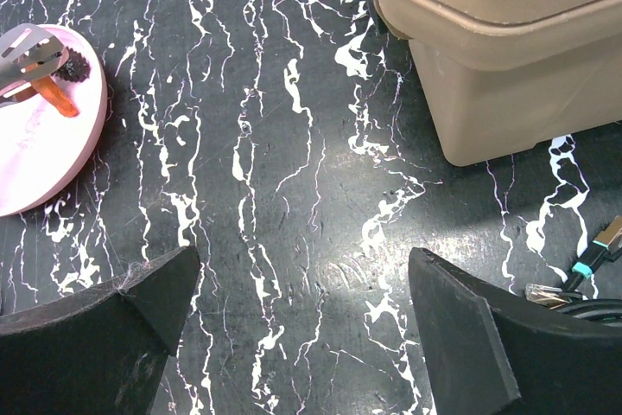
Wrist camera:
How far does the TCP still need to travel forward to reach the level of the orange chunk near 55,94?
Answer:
Approximately 0.22 metres.
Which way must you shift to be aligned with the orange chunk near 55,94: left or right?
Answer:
Left.
